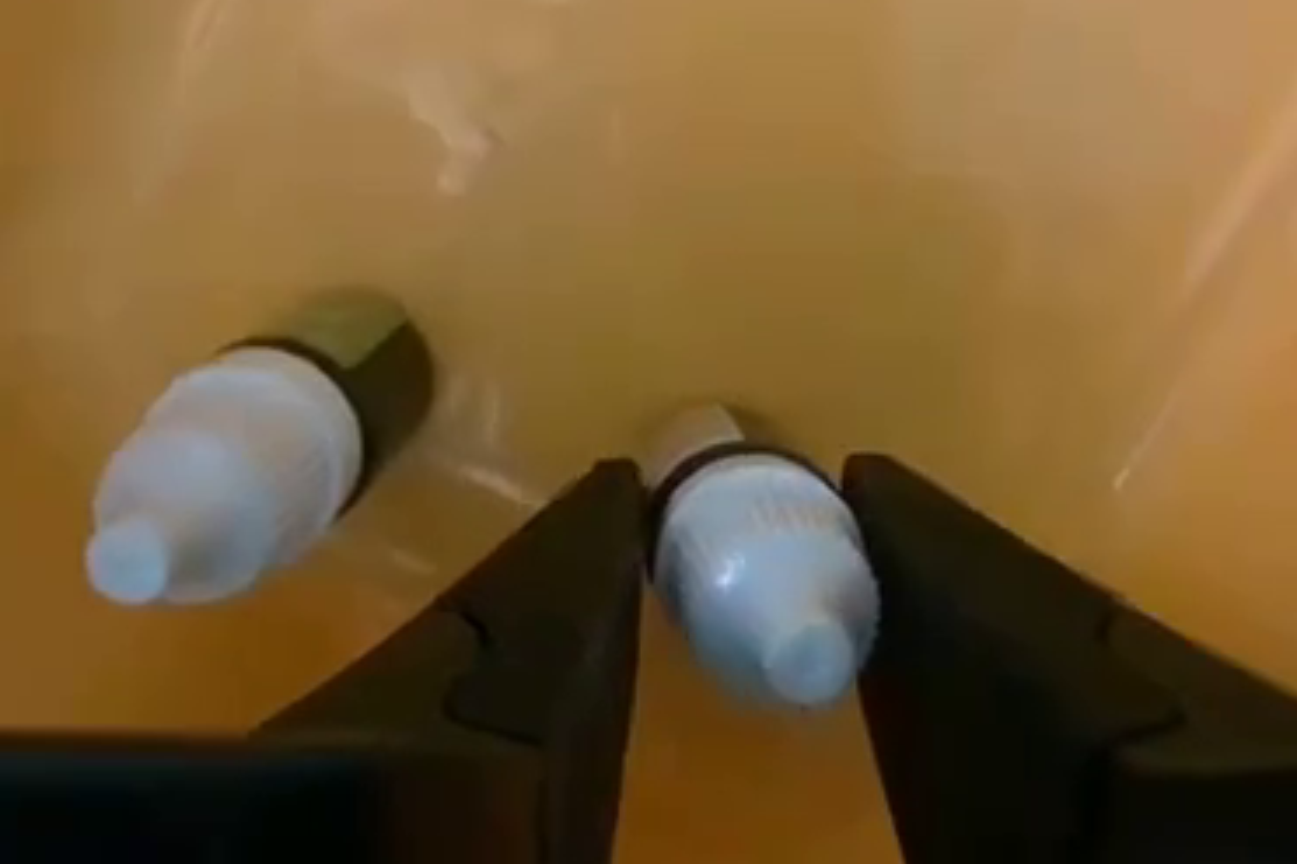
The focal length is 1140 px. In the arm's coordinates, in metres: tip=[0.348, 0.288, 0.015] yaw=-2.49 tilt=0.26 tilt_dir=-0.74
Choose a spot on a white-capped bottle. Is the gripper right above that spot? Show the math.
White-capped bottle: at (760, 585)
Going straight down, the gripper lands at: (748, 498)
Gap right in the picture ≈ 0.001 m
Gap up in the picture ≈ 0.001 m
Picture right, in the arm's axes = (cos(yaw), sin(yaw)) = (cos(-2.49), sin(-2.49)) = (-0.795, -0.606)
Picture up, in the arm's axes = (-sin(yaw), cos(yaw)) = (0.606, -0.795)
Move = gap right * picture right + gap up * picture up = 0.001 * (-0.795, -0.606) + 0.001 * (0.606, -0.795) = (0.000, -0.001) m
Target = tip + move = (0.348, 0.288) + (0.000, -0.001) = (0.348, 0.287) m
Length of the move = sqrt(0.000^2 + (-0.001)^2) = 0.001 m
Lined up (within 0.02 m)? 0.001 < 0.02, so yes
